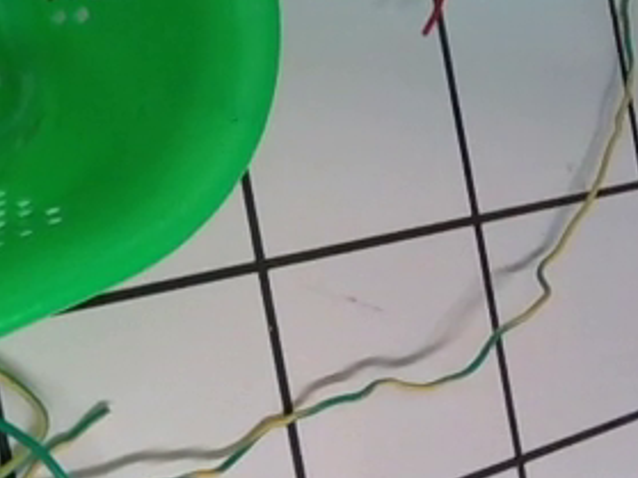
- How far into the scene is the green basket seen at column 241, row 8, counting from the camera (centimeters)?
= 21.7
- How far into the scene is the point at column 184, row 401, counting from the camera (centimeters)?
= 30.5
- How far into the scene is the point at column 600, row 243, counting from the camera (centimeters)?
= 40.8
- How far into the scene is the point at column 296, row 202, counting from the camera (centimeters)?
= 33.2
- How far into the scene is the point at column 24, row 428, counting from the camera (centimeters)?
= 27.7
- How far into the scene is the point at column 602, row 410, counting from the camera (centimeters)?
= 40.2
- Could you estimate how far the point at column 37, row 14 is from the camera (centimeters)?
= 27.3
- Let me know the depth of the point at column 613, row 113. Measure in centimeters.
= 41.7
